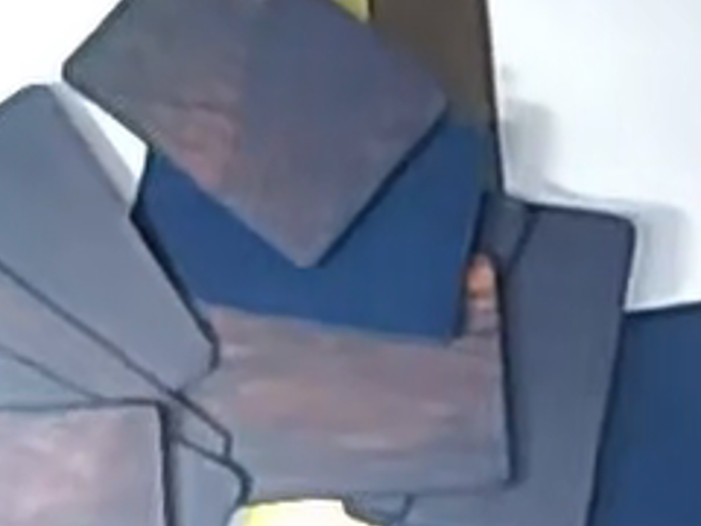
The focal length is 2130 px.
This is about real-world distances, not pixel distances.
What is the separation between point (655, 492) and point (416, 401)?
3.7cm

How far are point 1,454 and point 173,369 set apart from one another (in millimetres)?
28

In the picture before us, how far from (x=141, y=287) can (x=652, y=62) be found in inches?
3.38

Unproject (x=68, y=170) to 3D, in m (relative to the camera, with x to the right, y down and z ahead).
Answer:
(-0.043, -0.014, 0.321)

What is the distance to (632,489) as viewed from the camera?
1.010ft

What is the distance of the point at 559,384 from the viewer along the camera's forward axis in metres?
0.31

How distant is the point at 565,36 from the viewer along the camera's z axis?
0.33 metres

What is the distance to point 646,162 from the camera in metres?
0.33

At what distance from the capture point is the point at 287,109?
0.32 m

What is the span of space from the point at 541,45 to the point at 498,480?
0.07 meters

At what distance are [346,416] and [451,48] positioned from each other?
0.06 meters

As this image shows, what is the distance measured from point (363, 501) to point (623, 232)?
0.06 metres

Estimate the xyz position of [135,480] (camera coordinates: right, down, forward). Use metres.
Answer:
(-0.031, 0.031, 0.306)

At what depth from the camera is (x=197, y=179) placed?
32.0 cm

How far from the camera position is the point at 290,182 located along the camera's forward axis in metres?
0.32

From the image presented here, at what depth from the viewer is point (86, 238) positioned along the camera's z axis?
0.32 meters

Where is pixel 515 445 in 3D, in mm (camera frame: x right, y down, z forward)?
(24, 26, 306)

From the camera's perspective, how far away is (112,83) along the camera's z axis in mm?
325
